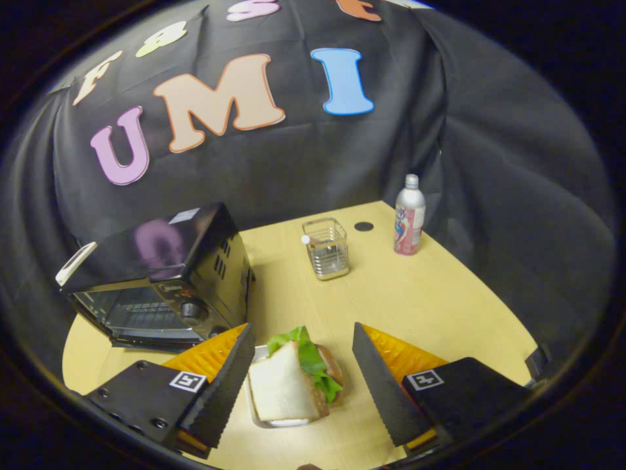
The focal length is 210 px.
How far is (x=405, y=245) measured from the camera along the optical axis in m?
0.413

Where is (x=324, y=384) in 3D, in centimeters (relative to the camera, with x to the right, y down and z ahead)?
(1.2, 15.9, 15.1)

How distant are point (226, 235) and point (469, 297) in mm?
463

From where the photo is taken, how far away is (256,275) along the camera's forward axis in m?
0.438

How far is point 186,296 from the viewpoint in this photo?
0.630 feet

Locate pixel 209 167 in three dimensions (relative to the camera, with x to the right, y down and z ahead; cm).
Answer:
(-32.2, -24.7, 58.5)

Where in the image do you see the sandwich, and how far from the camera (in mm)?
[291,385], 141 mm

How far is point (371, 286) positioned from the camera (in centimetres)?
37.6

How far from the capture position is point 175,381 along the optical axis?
5.0 centimetres

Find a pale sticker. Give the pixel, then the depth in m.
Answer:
[184,215], 0.332 m

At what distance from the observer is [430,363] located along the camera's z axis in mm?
73

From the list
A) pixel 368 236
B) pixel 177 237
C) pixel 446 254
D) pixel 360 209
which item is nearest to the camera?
pixel 177 237

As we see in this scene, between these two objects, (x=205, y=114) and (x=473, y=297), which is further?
(x=205, y=114)

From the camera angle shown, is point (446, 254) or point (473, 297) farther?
point (446, 254)

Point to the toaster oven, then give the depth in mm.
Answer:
(167, 274), 181 mm

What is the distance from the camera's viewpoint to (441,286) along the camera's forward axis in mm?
347

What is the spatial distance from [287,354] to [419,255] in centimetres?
37.1

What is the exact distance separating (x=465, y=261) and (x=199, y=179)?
3.494ft

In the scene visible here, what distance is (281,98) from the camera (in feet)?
1.646

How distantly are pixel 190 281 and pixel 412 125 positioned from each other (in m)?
0.788

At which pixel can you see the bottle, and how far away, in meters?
(409, 215), 0.368 meters
